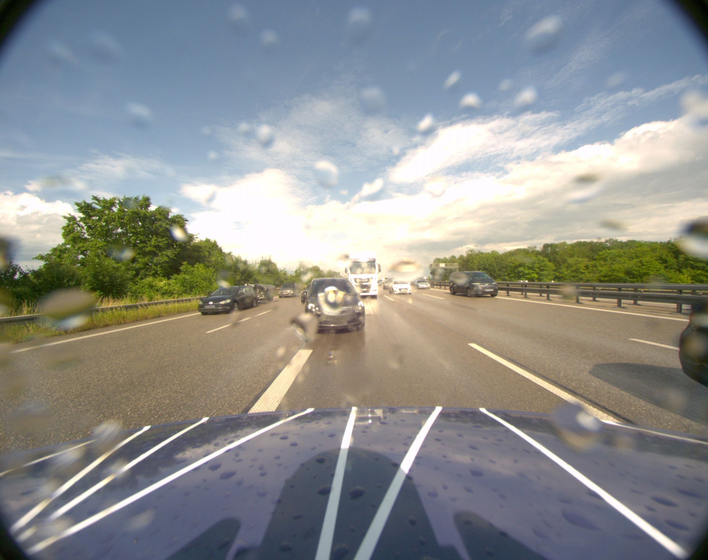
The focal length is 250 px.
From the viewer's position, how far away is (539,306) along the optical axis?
1235 centimetres

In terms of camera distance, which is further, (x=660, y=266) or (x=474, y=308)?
(x=660, y=266)

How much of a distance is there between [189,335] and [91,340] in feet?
10.3

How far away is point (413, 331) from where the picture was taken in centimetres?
773

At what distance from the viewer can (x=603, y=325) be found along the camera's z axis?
7669mm

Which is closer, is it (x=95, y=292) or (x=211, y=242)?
(x=95, y=292)

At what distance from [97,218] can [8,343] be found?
60.9ft

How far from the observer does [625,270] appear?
4682 cm

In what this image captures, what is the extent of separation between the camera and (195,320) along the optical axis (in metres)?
11.6

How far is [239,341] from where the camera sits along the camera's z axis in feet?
23.2

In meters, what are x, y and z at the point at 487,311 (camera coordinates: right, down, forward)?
(6.06, 1.31, 11.43)

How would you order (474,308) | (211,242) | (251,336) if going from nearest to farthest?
(251,336)
(474,308)
(211,242)

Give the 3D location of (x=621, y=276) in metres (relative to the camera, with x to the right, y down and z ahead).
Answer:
(49.12, -1.18, 45.88)

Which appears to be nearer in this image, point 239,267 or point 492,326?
point 492,326

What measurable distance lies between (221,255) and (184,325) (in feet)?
92.8

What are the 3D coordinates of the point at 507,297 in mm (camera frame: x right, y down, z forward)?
(11073, 1090, 18036)

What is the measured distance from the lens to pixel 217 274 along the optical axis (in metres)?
25.7

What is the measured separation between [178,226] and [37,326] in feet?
56.4

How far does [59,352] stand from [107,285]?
9.19m

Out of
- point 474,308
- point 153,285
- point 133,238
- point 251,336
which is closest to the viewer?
point 251,336

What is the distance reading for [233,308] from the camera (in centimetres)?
1280

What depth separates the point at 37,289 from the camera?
467 inches

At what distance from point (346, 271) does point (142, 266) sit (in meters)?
17.8
